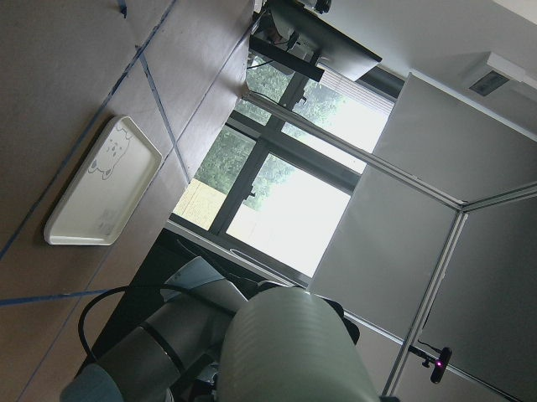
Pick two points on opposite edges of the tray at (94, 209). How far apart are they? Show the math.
Real size ≈ 22.5 cm
Opposite edges: (73, 244), (142, 132)
Size in the image = √((142 - 73)² + (244 - 132)²) = 132 px
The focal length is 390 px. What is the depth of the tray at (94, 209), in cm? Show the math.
Distance = focal length · real size / size in the image = 390 · 22.5 / 132 = 66.5 cm
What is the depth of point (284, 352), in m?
0.127
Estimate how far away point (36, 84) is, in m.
0.390
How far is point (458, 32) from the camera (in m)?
2.331
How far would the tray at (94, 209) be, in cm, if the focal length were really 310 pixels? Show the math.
Distance = focal length · real size / size in the image = 310 · 22.5 / 132 = 52.8 cm
